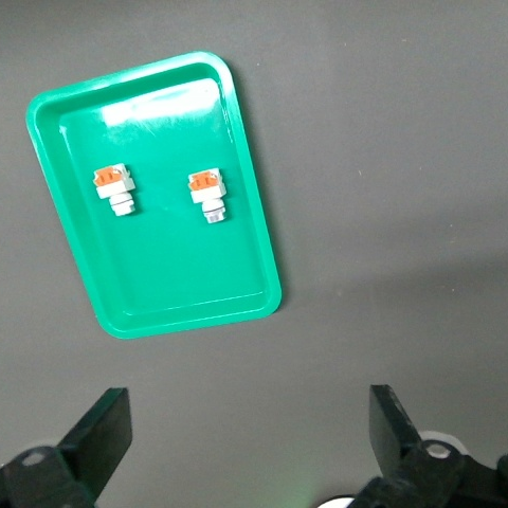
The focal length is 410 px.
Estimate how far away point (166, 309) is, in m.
0.586
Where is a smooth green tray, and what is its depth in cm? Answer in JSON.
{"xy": [162, 270], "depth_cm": 57.0}
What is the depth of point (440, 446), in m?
0.106
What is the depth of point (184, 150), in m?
0.518
